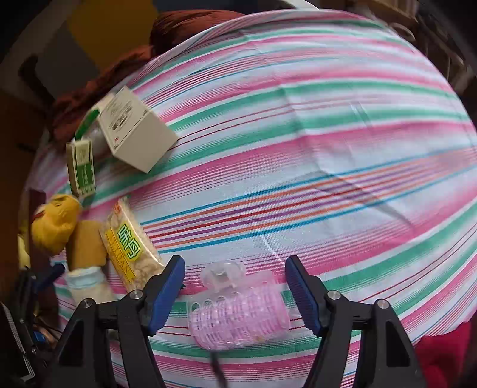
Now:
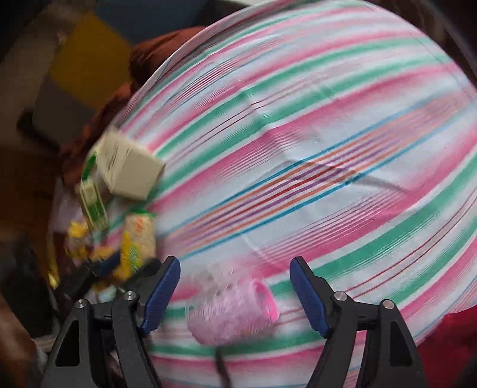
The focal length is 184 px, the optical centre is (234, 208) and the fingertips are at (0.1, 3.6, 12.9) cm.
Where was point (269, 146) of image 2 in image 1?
[304, 151]
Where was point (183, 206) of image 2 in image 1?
[196, 190]
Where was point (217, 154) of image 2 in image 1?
[246, 143]
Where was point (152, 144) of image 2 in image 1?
[168, 114]
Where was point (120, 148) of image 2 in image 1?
[134, 109]
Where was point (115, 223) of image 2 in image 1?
[105, 192]
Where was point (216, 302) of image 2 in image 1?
[231, 305]
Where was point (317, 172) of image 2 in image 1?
[345, 190]
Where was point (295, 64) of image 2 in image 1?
[338, 79]
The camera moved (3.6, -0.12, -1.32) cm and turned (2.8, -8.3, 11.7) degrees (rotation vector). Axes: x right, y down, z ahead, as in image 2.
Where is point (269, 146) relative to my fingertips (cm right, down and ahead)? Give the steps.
Match in image 1: (304, 151)
Lens distortion: small
With the camera's turn undone = (304, 151) rotated by (-2.8, 8.3, -11.7) degrees = (322, 141)
Shift in x = 322 - 269 = 53 px
Pixels from centre = 322 - 234 = 88 px
Depth = (focal length * move right - pixels from centre * move ahead) / shift = (184 * 3.6 - 88 * (-1.32)) / 53 = (662.4 - (-116.16)) / 53 = 778.56 / 53 = 14.7 cm
Right of the camera: about 3.0 cm
Down from the camera: about -5.3 cm
From the fingertips = (right, down, depth) - fingertips = (3.0, -5.3, 14.7) - (0.1, 3.6, 12.9) = (2.9, -8.9, 1.8) cm
Between the fingers? no
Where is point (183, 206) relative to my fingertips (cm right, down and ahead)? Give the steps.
Match in image 1: (196, 190)
Lens distortion: small
With the camera's turn undone = (196, 190) rotated by (-2.8, 8.3, -11.7) degrees = (221, 204)
Shift in x = 221 - 183 = 38 px
Pixels from centre = 221 - 234 = -13 px
Depth = (focal length * move right - pixels from centre * move ahead) / shift = (184 * 3.6 - (-13) * (-1.32)) / 38 = (662.4 - 17.16) / 38 = 645.24 / 38 = 17.0 cm
Right of the camera: about -4.9 cm
Down from the camera: about -0.2 cm
From the fingertips = (right, down, depth) - fingertips = (-4.9, -0.2, 17.0) - (0.1, 3.6, 12.9) = (-5.0, -3.8, 4.1) cm
Between the fingers? no
